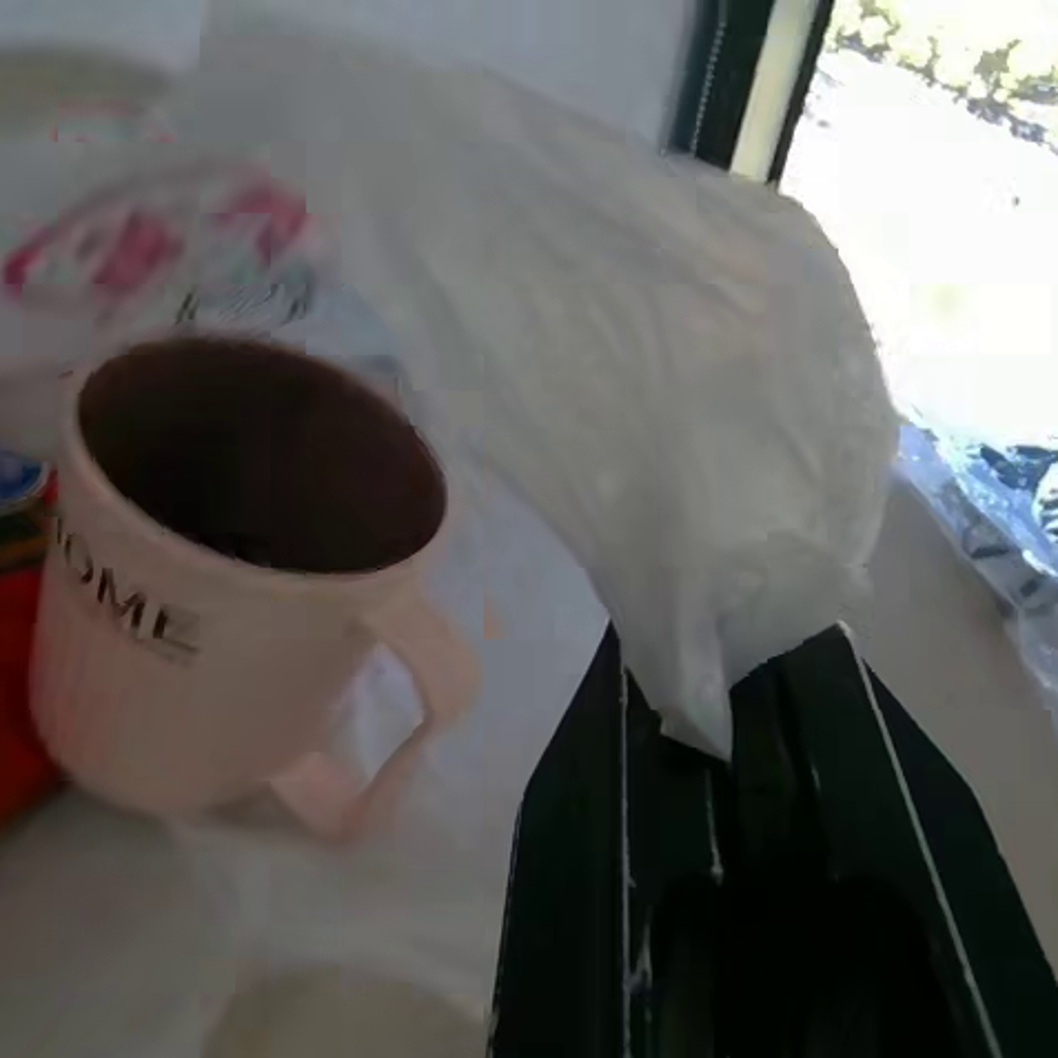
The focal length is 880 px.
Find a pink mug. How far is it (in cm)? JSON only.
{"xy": [205, 619], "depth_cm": 16.4}
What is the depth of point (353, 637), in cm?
18.6
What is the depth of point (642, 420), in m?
0.082
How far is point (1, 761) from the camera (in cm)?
19.7
